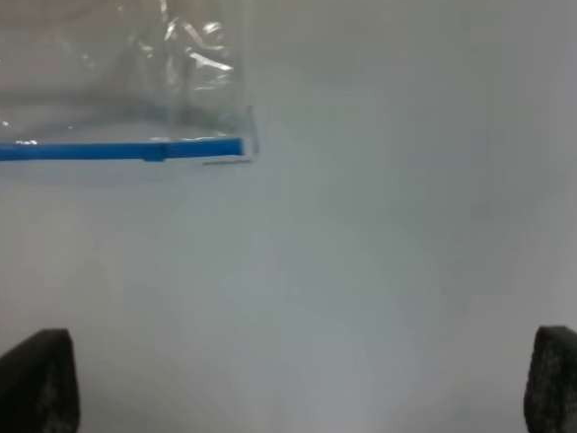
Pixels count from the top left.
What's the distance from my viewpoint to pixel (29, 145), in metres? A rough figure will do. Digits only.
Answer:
0.40
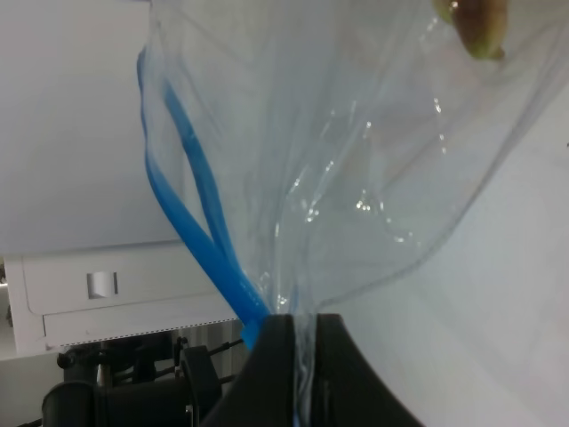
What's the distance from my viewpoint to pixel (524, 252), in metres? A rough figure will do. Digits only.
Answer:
0.20
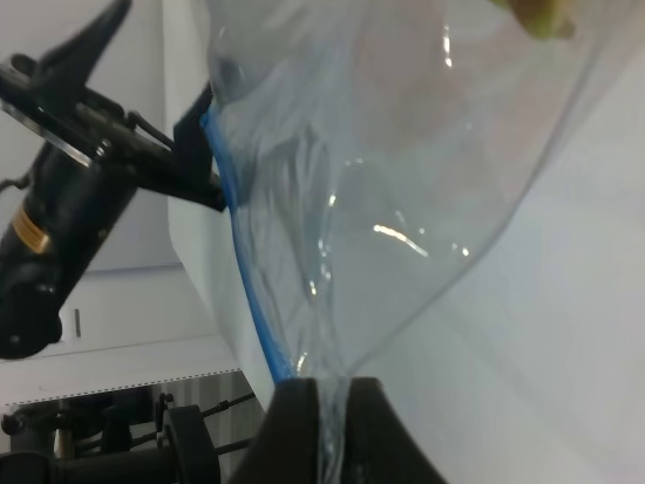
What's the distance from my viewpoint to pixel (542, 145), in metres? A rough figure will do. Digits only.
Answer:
0.23
